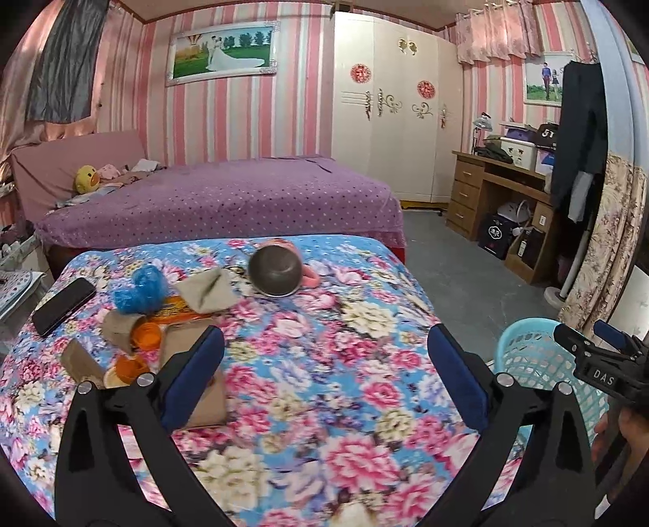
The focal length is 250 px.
I need to know: is point (342, 69) over 4 metres from the camera? Return a boolean. false
In the actual world, point (345, 251) is how far from point (170, 104)? Tell me briefly. Straight-line distance, point (345, 251) to point (170, 104): 3.05 metres.
is point (407, 430) closer than 0.34 metres to the camera
Return a boolean. true
how much farther is point (456, 93) compared to point (410, 339)
Answer in a sentence. The extra depth of point (456, 93) over point (410, 339) is 1.86 metres.
Quick one: point (345, 251) nearer the lens than point (170, 104)? Return a boolean. true
How far off is point (293, 124) from whoever took this picture? Answer in a sentence. The camera sees point (293, 124) at a depth of 2.59 metres.
